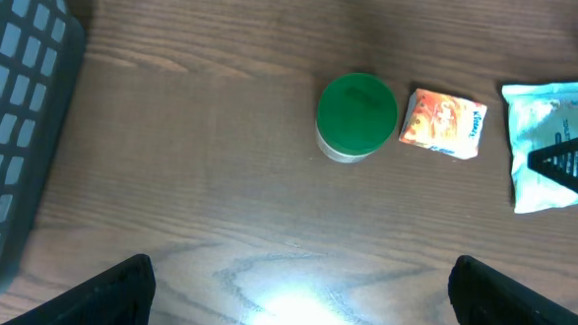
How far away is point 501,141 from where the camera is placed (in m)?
0.330

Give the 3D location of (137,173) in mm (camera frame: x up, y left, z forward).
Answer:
(-12, 163, 349)

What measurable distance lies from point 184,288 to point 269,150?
0.551 feet

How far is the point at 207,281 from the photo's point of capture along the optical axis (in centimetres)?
33.3

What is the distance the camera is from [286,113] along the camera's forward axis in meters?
0.347

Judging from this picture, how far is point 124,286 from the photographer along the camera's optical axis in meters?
0.087

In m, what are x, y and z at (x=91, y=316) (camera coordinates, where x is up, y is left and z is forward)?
(-0.036, 0.046, 0.075)

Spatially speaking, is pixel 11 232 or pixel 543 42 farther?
pixel 543 42

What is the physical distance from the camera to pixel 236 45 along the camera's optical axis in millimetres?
358

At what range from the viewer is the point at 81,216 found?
34.7cm

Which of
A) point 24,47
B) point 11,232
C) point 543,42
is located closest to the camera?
point 24,47

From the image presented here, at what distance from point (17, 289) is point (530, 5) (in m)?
0.634

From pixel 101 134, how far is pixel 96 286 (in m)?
0.326

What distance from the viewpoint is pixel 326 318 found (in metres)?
0.323

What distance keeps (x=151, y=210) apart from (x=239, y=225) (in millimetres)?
96

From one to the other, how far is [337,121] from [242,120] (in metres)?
0.127

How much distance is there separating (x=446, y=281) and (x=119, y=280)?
324mm

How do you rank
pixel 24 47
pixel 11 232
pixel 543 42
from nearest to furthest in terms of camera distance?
1. pixel 24 47
2. pixel 11 232
3. pixel 543 42

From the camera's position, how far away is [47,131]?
0.333m

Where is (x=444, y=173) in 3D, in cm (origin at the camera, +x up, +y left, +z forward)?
(-1.2, -16.4, 33.0)

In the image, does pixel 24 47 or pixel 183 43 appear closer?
pixel 24 47

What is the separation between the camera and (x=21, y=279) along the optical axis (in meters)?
0.343
